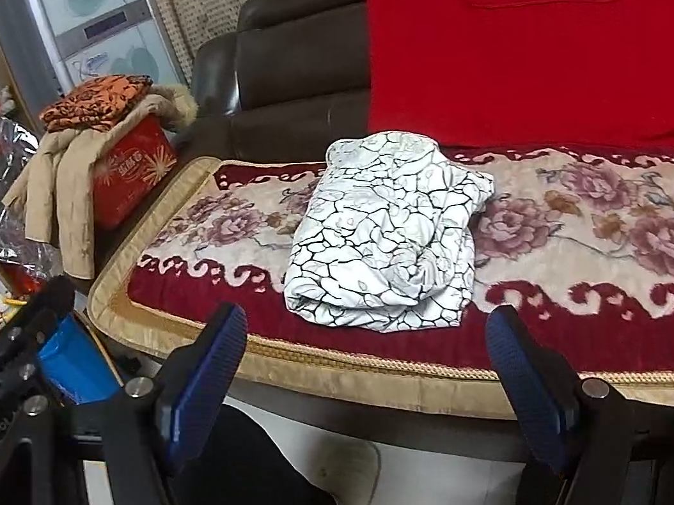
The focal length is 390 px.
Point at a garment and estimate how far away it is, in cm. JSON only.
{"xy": [384, 247], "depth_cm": 48.4}
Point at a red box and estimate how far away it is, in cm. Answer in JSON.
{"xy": [142, 158], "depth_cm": 97.1}
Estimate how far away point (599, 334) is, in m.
0.391
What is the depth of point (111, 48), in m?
1.201
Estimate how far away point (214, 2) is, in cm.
133.1
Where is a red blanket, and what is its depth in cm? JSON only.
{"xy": [579, 28], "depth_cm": 73.0}
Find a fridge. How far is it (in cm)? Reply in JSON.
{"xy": [75, 14], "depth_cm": 103.7}
